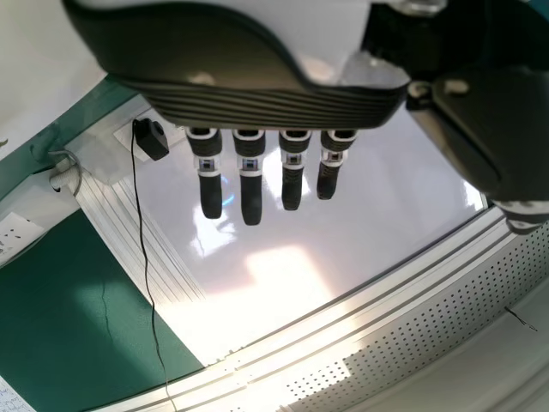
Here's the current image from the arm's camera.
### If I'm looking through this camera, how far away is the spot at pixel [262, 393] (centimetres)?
68.6 centimetres.

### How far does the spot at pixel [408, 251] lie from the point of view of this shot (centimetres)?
63.9 centimetres.

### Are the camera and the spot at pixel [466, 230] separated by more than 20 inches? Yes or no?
Yes.

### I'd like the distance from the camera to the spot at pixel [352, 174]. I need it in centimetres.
57.8 centimetres.

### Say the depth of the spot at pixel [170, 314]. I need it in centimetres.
62.0 centimetres.

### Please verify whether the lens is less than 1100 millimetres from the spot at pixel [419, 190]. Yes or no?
Yes.

